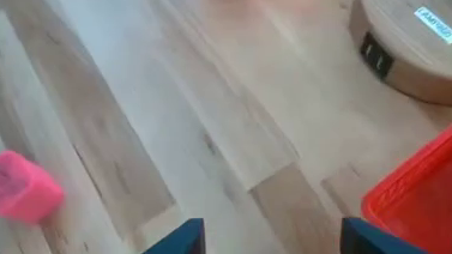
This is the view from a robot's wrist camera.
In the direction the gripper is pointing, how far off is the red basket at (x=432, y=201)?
~0.130 m
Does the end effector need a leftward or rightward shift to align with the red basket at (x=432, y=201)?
Right
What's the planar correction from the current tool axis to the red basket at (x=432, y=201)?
0.111 m right and 0.054 m down
